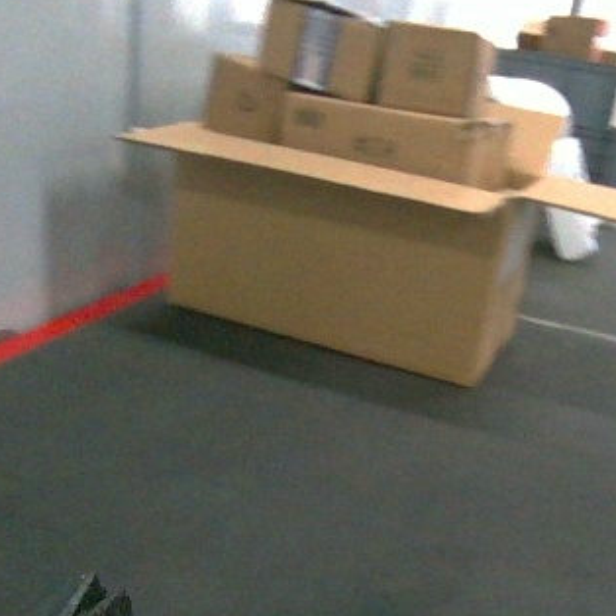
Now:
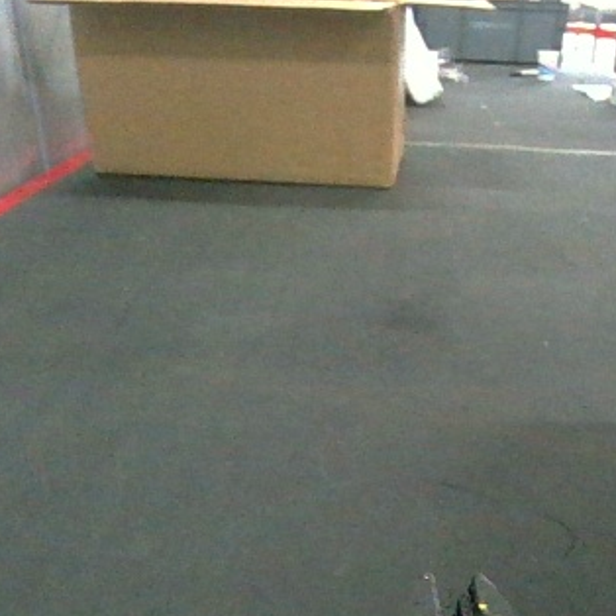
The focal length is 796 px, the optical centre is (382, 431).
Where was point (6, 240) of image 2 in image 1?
[18, 385]
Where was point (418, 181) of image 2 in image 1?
[510, 381]
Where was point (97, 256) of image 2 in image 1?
[91, 431]
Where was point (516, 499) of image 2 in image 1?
out of view
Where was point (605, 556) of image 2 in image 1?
out of view
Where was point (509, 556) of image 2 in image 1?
out of view
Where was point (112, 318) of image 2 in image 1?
[39, 546]
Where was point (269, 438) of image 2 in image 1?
out of view
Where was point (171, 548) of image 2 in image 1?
out of view
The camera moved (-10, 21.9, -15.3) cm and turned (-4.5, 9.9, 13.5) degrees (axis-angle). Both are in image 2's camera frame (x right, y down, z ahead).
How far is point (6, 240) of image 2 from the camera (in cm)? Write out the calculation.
Same point in image 1: (18, 385)
Lens distortion: small
Without the rotation = (18, 385) rotated by (4.5, -9.9, -13.5) degrees = (-174, 427)
Disparity in y = 427 - 240 = 187 px
Pixels from centre = 427 - 431 = -4 px
Depth = (focal length · move down - pixels from centre · move ahead) / disparity = (796 · 21.9 - (-4) · (-15.3)) / 187 = (17432.4 - 61.2) / 187 = 17371.2 / 187 = 92.9 cm
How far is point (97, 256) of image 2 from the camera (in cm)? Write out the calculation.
Same point in image 1: (91, 431)
Lens distortion: small
Without the rotation = (91, 431) rotated by (4.5, -9.9, -13.5) degrees = (-74, 457)
Disparity in y = 457 - 256 = 201 px
Pixels from centre = 457 - 431 = 26 px
Depth = (focal length · move down - pixels from centre · move ahead) / disparity = (796 · 21.9 - 26 · (-15.3)) / 201 = (17432.4 - (-397.8)) / 201 = 17830.2 / 201 = 88.7 cm
